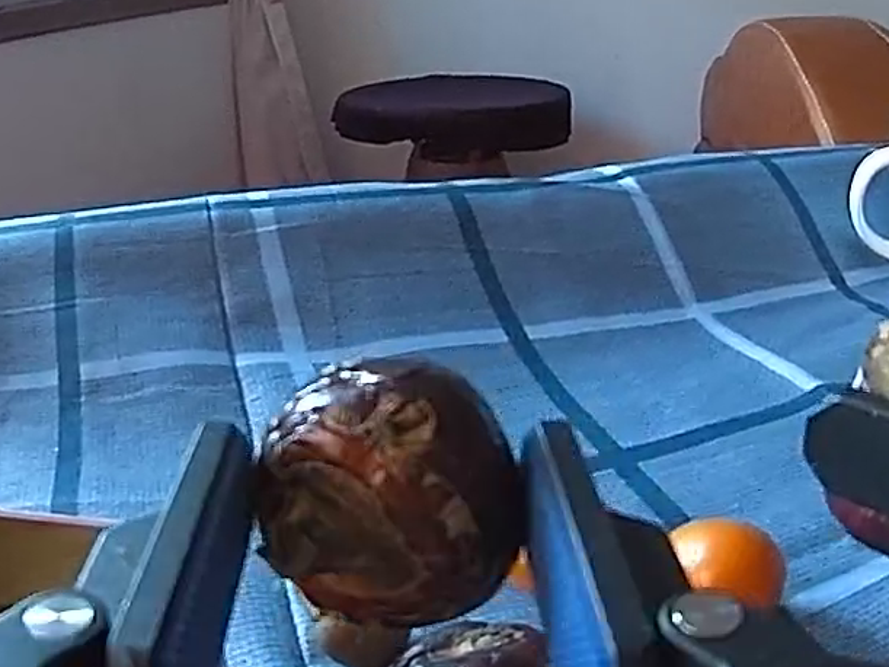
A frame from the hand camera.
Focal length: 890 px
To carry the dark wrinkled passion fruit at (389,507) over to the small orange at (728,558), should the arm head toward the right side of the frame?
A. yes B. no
A
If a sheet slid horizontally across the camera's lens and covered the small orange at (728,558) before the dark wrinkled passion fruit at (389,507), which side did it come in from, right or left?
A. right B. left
A
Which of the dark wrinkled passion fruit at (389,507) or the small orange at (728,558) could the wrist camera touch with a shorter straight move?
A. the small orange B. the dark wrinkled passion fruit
B
